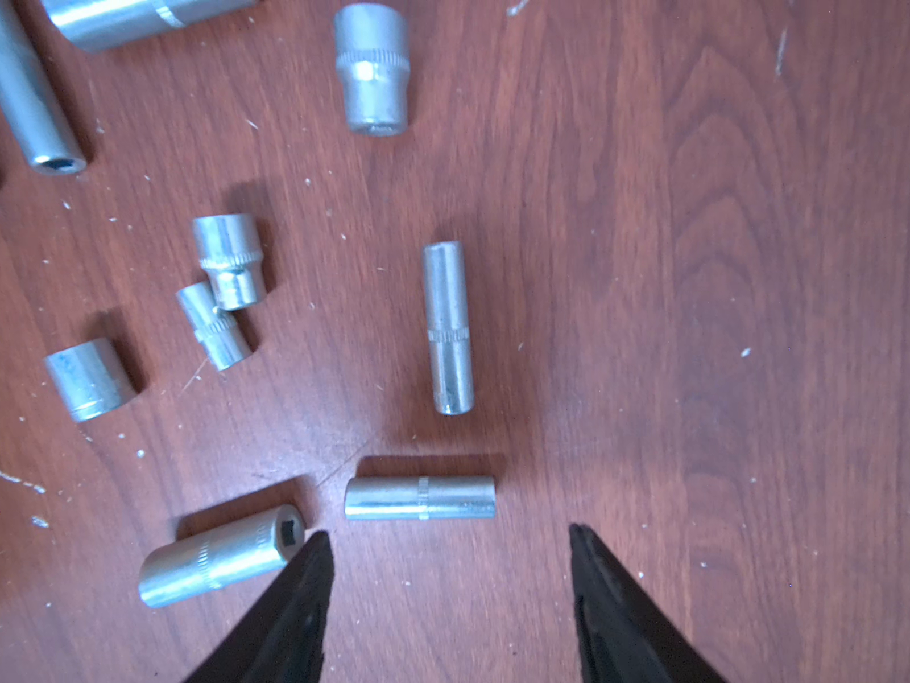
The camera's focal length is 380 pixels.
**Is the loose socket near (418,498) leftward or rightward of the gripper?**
left

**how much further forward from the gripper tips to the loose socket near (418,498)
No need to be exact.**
0.02 metres

